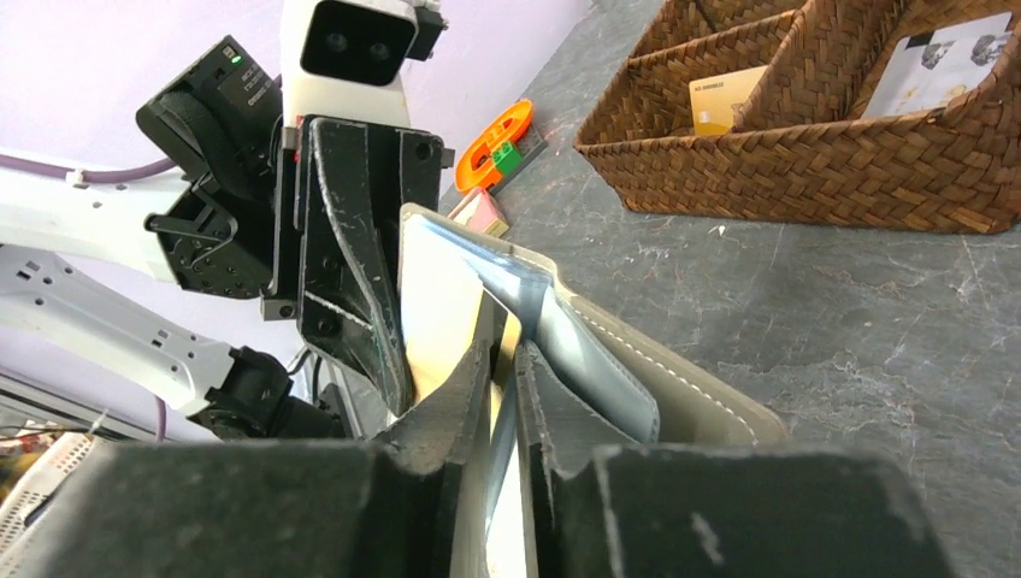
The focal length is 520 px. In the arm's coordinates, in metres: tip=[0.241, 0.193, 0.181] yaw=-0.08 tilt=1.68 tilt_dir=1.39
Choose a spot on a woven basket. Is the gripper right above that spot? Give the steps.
Woven basket: pixel (809, 165)
Where the gripper would land: (502, 349)
Error right in the picture ≈ 0.105 m
Error up in the picture ≈ 0.140 m
Picture right, in the arm's axes = (cos(yaw), sin(yaw)) = (cos(-0.08), sin(-0.08)) = (0.997, -0.080)
Picture up, in the arm's axes = (-sin(yaw), cos(yaw)) = (0.080, 0.997)
Move = error right × picture right + error up × picture up = 0.105 × (0.997, -0.080) + 0.140 × (0.080, 0.997) = (0.116, 0.131) m
Target = tip + move = (0.241, 0.193) + (0.116, 0.131) = (0.357, 0.324) m
Length of the move = √(0.116² + 0.131²) = 0.175 m
Lined up (within 0.02 m)? 0.175 ≥ 0.02, so no
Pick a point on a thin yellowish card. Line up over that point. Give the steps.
Thin yellowish card: pixel (721, 93)
Where the gripper would land: (502, 349)
Error right in the picture ≈ 0.095 m
Error up in the picture ≈ 0.277 m
Picture right, in the arm's axes = (cos(yaw), sin(yaw)) = (cos(-0.08), sin(-0.08)) = (0.997, -0.080)
Picture up, in the arm's axes = (-sin(yaw), cos(yaw)) = (0.080, 0.997)
Move = error right × picture right + error up × picture up = 0.095 × (0.997, -0.080) + 0.277 × (0.080, 0.997) = (0.117, 0.269) m
Target = tip + move = (0.241, 0.193) + (0.117, 0.269) = (0.358, 0.462) m
Length of the move = √(0.117² + 0.269²) = 0.293 m
Lined up to begin with (within 0.02 m)? 0.293 ≥ 0.02, so no
